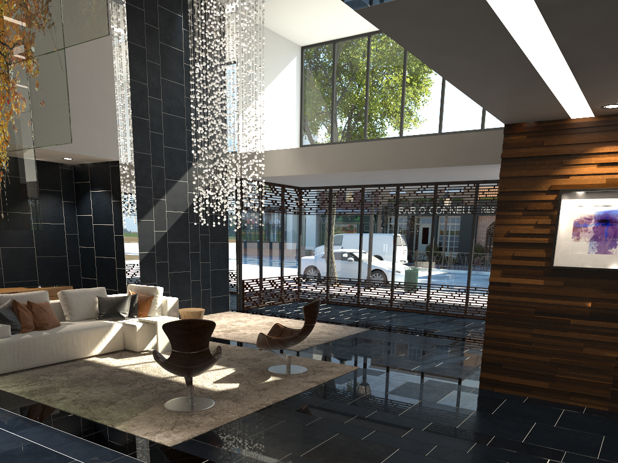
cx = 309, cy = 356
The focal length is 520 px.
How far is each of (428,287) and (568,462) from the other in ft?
25.6

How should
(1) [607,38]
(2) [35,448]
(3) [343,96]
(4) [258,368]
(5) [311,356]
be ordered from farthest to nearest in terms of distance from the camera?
(3) [343,96] → (5) [311,356] → (4) [258,368] → (2) [35,448] → (1) [607,38]

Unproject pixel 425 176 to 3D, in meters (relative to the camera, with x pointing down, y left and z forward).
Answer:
(-3.44, -2.22, 9.92)

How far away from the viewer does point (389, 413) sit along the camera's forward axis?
5.04 metres

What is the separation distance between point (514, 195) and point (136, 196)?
6314 millimetres

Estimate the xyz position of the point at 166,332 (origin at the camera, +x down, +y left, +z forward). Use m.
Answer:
(-0.21, 1.27, 4.65)

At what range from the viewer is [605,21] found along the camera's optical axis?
9.05ft

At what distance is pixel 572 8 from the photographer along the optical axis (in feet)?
8.58

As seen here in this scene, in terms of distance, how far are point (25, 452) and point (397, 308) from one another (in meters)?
9.21

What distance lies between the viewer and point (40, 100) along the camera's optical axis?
3540mm

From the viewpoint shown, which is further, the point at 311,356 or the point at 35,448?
the point at 311,356

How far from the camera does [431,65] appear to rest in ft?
11.5

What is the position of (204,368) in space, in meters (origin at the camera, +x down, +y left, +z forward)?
(0.12, 0.99, 4.93)

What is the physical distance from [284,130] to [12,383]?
883cm

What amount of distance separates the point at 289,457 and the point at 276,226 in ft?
30.1

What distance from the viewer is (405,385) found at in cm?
599

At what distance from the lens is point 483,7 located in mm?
2622

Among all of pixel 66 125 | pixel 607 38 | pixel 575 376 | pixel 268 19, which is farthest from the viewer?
pixel 268 19

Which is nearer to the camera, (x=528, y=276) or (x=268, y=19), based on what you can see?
(x=528, y=276)

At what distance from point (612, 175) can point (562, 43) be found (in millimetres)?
2250

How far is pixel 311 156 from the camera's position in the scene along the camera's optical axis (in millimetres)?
9902

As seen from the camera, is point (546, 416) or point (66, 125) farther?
point (546, 416)

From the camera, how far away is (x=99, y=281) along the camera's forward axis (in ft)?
31.0
